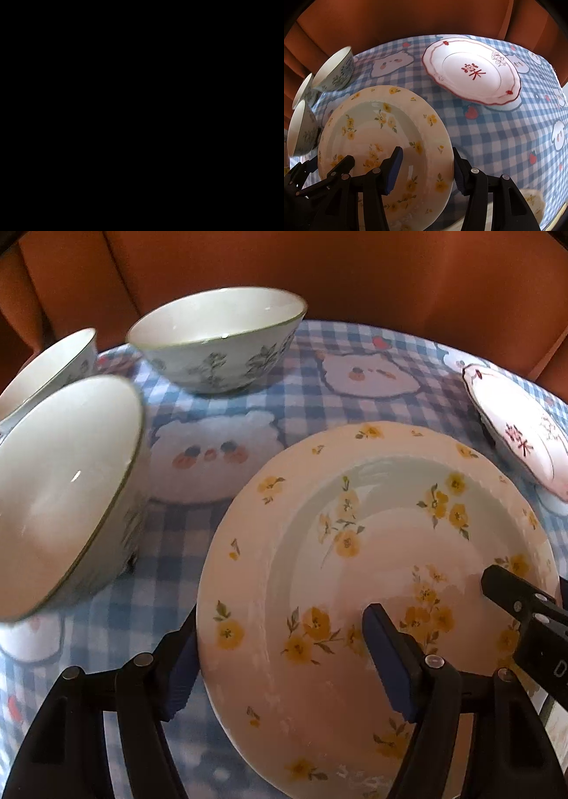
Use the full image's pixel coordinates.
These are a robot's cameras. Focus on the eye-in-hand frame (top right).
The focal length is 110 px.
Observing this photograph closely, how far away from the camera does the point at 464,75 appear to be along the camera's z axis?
0.550ft

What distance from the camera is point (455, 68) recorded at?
0.175m

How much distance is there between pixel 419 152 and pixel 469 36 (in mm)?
324

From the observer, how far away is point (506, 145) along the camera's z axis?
124mm

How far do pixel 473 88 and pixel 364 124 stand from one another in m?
0.174

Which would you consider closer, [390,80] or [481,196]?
[481,196]

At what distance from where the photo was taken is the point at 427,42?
0.230 m

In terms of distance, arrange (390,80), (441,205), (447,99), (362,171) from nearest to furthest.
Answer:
(441,205) < (362,171) < (447,99) < (390,80)

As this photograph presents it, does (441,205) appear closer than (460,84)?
Yes

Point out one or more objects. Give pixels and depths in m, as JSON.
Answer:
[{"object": "red character", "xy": [472, 69], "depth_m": 0.172}]

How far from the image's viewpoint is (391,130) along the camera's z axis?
0.438 ft

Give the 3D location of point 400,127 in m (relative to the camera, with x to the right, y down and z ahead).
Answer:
(-0.029, 0.007, 0.127)

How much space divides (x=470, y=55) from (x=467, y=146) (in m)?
0.184

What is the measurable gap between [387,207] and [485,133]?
0.160 m

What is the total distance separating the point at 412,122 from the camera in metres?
0.113

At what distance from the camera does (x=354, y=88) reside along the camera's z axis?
193 mm

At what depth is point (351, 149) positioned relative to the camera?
0.435 ft

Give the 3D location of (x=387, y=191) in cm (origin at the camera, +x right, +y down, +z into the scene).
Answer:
(-2.6, 4.7, 6.0)
